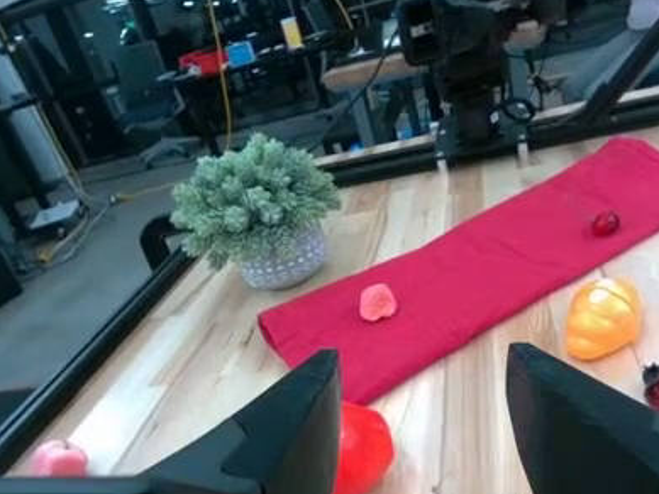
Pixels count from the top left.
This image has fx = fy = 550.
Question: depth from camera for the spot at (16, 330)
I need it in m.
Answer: 2.90 m

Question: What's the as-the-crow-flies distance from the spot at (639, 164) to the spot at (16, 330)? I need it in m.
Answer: 3.08 m

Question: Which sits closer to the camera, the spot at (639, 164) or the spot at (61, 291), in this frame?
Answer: the spot at (639, 164)

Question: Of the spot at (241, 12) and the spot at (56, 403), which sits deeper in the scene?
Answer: the spot at (241, 12)

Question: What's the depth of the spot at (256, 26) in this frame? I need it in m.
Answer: 4.13 m

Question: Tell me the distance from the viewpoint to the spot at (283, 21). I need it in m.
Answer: 3.72 m

